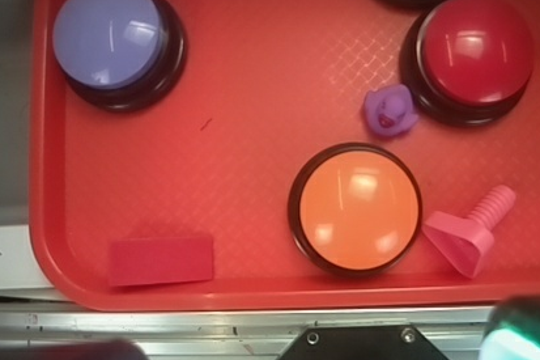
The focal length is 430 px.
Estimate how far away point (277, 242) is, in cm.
29.2
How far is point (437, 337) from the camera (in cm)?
28.2
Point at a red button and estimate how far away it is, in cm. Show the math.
Location: (476, 42)
Edge pixels: (423, 66), (530, 33)
Span in the image = √((530 - 423)² + (66 - 33)²) = 112 px
Actual span ≈ 7.3 cm
Depth = focal length × actual span / span in the image = 430 × 7.3 / 112 = 28.0 cm
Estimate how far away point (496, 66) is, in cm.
26.6
